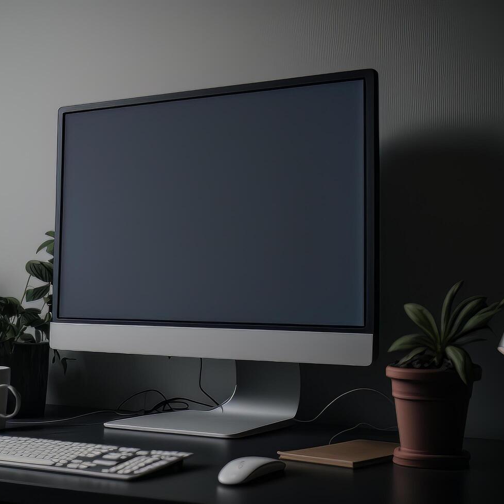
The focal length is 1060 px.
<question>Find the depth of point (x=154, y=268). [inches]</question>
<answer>72.1 inches</answer>
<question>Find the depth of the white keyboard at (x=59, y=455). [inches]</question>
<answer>59.2 inches</answer>
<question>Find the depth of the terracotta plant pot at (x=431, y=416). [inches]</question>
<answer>59.5 inches</answer>
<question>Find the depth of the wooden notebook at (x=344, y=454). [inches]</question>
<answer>60.7 inches</answer>
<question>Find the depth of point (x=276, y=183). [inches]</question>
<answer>68.5 inches</answer>
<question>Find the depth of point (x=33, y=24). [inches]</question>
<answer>89.2 inches</answer>
